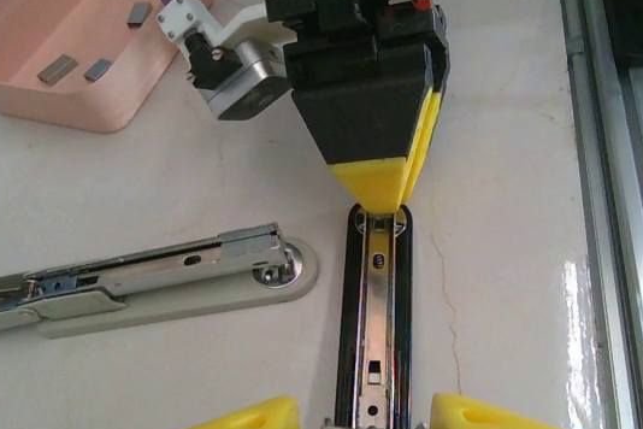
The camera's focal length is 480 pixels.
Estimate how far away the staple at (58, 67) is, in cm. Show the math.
Actual span ≈ 2.8 cm
Endpoints: (42, 81), (71, 58)
Apparent span = √((71 − 42)² + (81 − 58)²) = 37 px
Distance from the camera = focal length × actual span ÷ apparent span = 480 × 2.8 ÷ 37 = 36.3 cm
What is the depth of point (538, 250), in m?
0.260
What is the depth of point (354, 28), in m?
0.187
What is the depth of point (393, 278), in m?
0.238
